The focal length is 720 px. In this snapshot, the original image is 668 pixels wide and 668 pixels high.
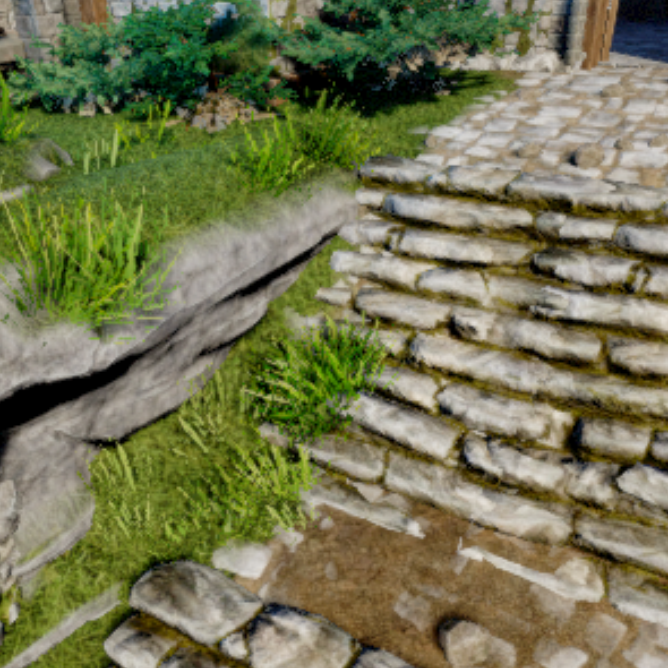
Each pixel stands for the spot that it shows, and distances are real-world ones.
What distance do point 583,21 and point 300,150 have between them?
14.9 feet

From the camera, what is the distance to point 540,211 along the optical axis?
22.0ft

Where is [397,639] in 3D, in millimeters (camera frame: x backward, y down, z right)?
(-4618, 2027, 409)

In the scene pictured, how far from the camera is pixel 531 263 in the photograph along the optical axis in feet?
20.9

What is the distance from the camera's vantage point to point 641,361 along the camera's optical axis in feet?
18.1

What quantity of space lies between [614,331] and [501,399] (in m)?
1.06

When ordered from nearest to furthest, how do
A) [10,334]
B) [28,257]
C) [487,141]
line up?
[10,334] < [28,257] < [487,141]

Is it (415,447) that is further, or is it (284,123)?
(284,123)

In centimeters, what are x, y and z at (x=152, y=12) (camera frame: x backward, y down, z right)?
(-886, -374, -217)

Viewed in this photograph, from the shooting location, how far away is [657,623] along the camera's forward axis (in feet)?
14.9

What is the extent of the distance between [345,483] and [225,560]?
1.14 metres

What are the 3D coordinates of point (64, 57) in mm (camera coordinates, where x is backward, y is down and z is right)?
(-8891, -3256, -3252)

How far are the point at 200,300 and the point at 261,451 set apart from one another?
4.67 feet

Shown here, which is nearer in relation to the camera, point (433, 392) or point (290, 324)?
point (433, 392)

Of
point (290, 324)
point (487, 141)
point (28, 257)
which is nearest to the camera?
point (28, 257)

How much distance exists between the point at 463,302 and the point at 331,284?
122 cm

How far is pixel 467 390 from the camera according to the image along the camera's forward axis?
5.87 metres

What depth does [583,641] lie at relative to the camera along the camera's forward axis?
450 centimetres

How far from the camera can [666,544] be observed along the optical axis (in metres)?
4.82

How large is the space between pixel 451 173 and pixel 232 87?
3295 millimetres

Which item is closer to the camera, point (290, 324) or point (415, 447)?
point (415, 447)

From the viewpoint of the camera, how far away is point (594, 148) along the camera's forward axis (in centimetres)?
697

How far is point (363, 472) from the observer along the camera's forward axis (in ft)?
18.5
